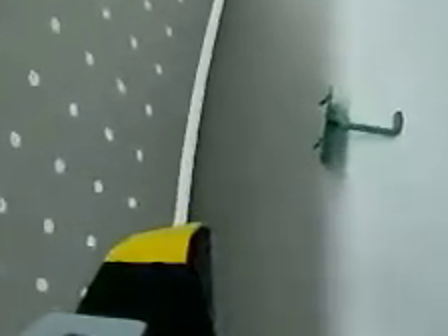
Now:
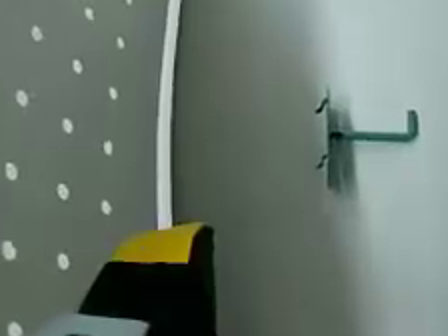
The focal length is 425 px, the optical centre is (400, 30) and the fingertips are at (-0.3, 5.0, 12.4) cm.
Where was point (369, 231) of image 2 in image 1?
[354, 207]
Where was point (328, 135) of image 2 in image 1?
[325, 122]
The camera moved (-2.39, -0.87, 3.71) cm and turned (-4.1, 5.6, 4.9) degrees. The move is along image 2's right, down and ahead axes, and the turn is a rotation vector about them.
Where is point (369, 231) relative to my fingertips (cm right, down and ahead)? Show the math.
In image 1: (354, 207)
Lens distortion: large, but it has little effect on this depth
Corrected for the turn = (354, 207) rotated by (4.1, -5.6, -4.9) degrees = (327, 179)
Shift in y = 179 − 231 = -52 px
Pixels from centre = 179 − 30 = 149 px
Depth = (focal length × move down − pixels from centre × move ahead) / shift = (425 × (-0.87) − 149 × 3.71) / (-52) = (-369.75 − 552.79) / (-52) = -922.54 / (-52) = 17.7 cm
Right of the camera ≈ -1.4 cm
Down from the camera ≈ 9.0 cm
Offset = (right, down, depth) − fingertips = (-1.4, 9.0, 17.7) − (-0.3, 5.0, 12.4) = (-1.1, 4.0, 5.3) cm
Is that point where the fingertips would close? no
